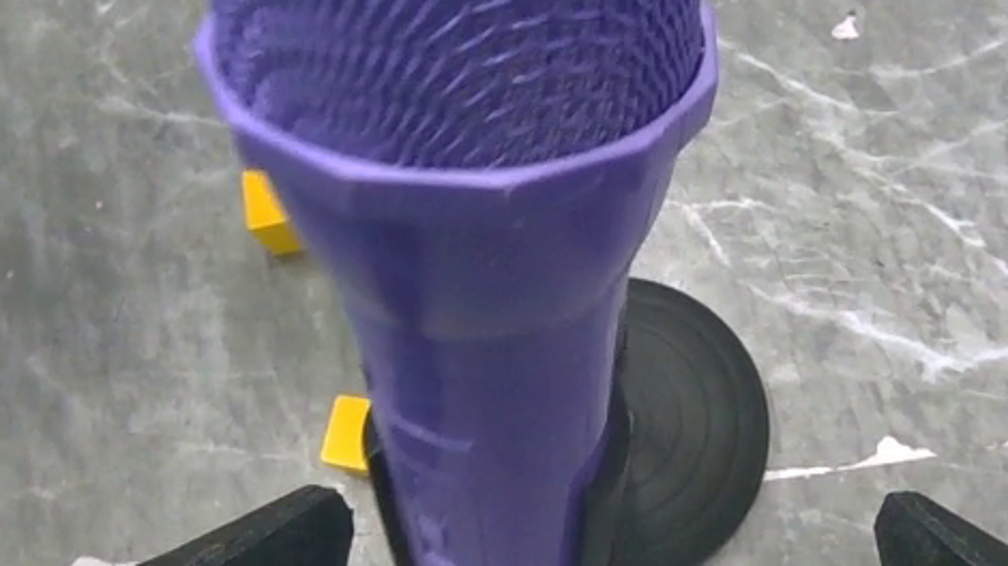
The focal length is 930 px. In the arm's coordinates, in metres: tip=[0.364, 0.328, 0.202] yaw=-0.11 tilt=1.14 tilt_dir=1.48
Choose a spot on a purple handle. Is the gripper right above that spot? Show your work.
Purple handle: at (475, 258)
Spot straight below the gripper: (605, 511)
Gap right in the image ~ -0.005 m
Gap up in the image ~ 0.012 m
Image right, in the arm's axes = (cos(yaw), sin(yaw)) = (cos(-0.11), sin(-0.11)) = (0.994, -0.110)
Image up, in the arm's axes = (-sin(yaw), cos(yaw)) = (0.110, 0.994)
Move = gap right * image right + gap up * image up = -0.005 * (0.994, -0.110) + 0.012 * (0.110, 0.994) = (-0.004, 0.012) m
Goal = tip + move = (0.364, 0.328) + (-0.004, 0.012) = (0.360, 0.340) m
Length of the move = sqrt((-0.004)**2 + 0.012**2) = 0.013 m
Lined up (within 0.02 m)? 0.013 < 0.02, so yes
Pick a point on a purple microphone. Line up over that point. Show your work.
Purple microphone: at (455, 50)
Spot straight below the gripper: (605, 511)
Gap right in the image ~ -0.004 m
Gap up in the image ~ 0.022 m
Image right, in the arm's axes = (cos(yaw), sin(yaw)) = (cos(-0.11), sin(-0.11)) = (0.994, -0.110)
Image up, in the arm's axes = (-sin(yaw), cos(yaw)) = (0.110, 0.994)
Move = gap right * image right + gap up * image up = -0.004 * (0.994, -0.110) + 0.022 * (0.110, 0.994) = (-0.002, 0.022) m
Goal = tip + move = (0.364, 0.328) + (-0.002, 0.022) = (0.362, 0.350) m
Length of the move = sqrt((-0.002)**2 + 0.022**2) = 0.022 m
Already lined up (within 0.02 m)? 0.022 >= 0.02, so no
